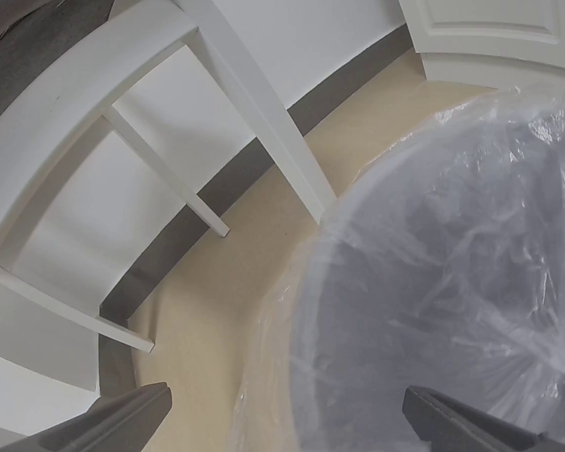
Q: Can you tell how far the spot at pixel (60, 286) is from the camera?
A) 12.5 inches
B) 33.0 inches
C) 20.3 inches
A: C
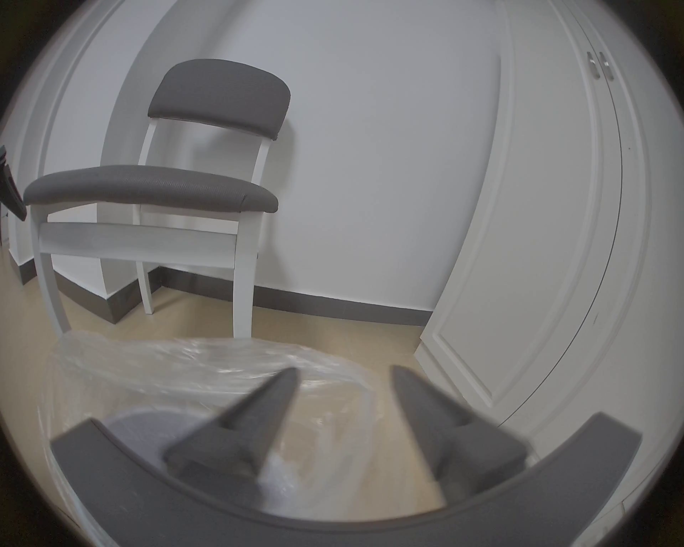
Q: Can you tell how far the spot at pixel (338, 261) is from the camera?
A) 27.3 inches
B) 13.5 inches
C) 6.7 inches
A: A
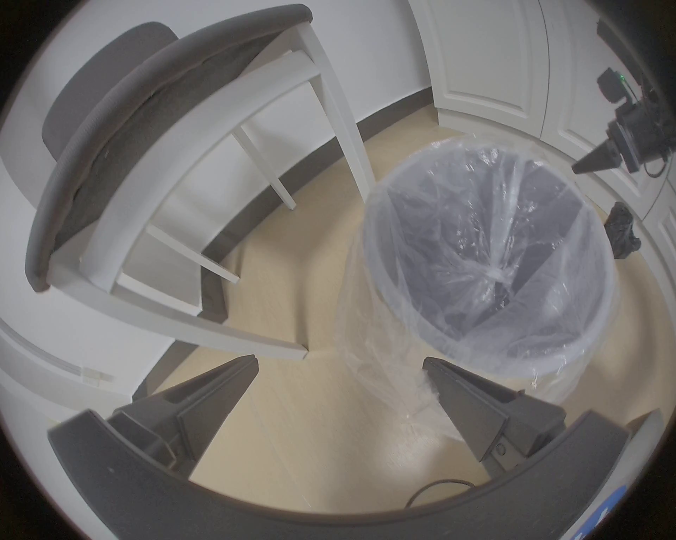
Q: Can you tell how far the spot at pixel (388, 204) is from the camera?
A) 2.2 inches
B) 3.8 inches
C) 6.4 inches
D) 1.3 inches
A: C
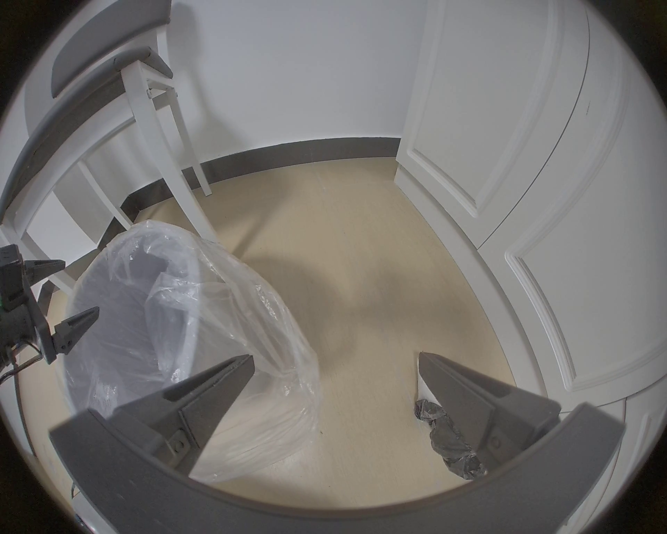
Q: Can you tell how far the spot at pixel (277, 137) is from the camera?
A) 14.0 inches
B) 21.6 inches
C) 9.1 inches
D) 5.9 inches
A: B
